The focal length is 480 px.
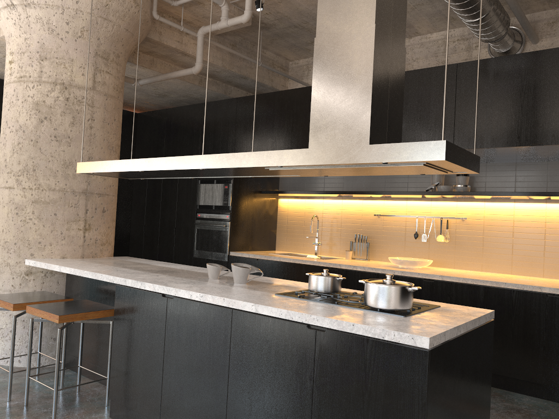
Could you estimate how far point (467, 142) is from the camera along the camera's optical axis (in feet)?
15.1

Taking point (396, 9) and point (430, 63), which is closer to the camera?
point (396, 9)

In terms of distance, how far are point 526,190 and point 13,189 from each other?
5.08 metres

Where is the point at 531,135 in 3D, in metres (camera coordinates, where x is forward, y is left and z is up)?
(4.26, -2.22, 0.66)

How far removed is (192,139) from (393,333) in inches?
215

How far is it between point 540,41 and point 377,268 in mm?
2998

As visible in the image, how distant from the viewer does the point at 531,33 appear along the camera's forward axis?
4960 mm

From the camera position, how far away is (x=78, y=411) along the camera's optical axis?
3349mm

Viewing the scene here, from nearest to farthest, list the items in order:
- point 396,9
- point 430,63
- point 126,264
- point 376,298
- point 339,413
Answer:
point 339,413, point 376,298, point 396,9, point 126,264, point 430,63

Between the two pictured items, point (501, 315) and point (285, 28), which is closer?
point (501, 315)

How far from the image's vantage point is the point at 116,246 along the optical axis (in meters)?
7.60

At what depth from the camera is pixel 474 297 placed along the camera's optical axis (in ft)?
14.7

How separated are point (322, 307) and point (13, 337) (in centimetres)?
236

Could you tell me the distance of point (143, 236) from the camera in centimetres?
757

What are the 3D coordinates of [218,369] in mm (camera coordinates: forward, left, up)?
(2655, 334, -879)

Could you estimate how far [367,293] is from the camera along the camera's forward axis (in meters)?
2.52

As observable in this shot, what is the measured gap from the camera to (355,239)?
626 centimetres

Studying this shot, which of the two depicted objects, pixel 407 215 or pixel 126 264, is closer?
pixel 126 264

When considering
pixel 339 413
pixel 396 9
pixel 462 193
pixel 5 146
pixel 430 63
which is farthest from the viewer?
pixel 430 63

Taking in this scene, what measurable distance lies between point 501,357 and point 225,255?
11.5 ft

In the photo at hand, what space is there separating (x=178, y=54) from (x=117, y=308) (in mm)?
3589

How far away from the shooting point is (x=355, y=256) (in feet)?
20.5

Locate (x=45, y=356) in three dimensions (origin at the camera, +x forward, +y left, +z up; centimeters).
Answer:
(425, 205, -129)
